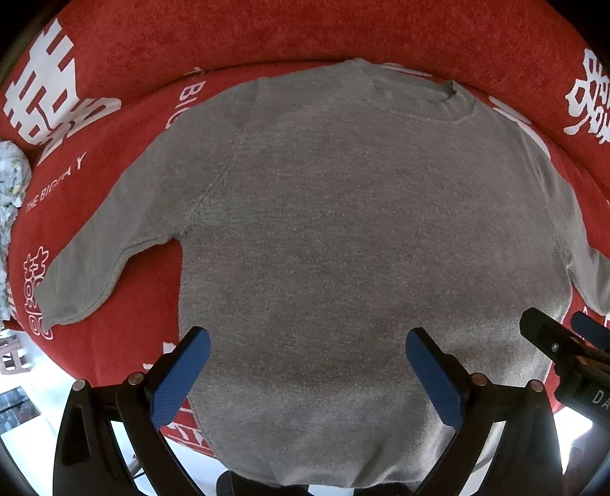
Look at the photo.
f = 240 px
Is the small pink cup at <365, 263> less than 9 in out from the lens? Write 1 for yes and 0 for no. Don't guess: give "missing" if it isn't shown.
missing

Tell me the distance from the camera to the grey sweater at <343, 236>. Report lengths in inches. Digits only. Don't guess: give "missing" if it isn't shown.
6.7

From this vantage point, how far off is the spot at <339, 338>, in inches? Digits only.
6.2

